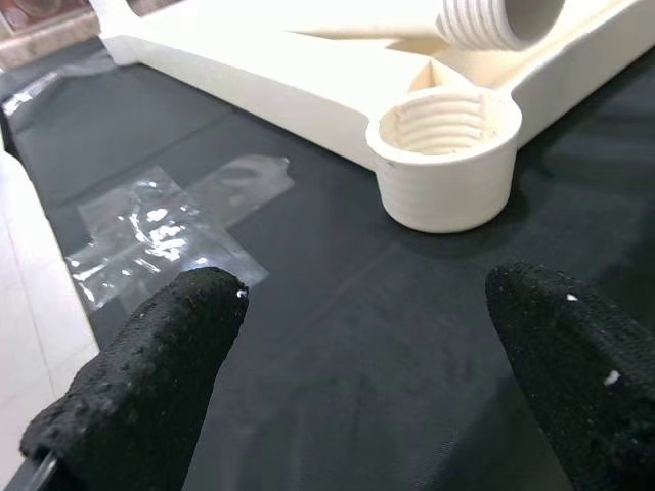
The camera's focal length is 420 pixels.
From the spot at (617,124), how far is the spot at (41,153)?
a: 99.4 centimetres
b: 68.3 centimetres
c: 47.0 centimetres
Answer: c
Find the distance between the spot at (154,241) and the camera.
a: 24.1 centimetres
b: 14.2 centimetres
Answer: a
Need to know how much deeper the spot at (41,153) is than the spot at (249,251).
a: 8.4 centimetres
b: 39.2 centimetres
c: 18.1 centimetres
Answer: c
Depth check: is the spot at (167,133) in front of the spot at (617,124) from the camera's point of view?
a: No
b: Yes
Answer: a
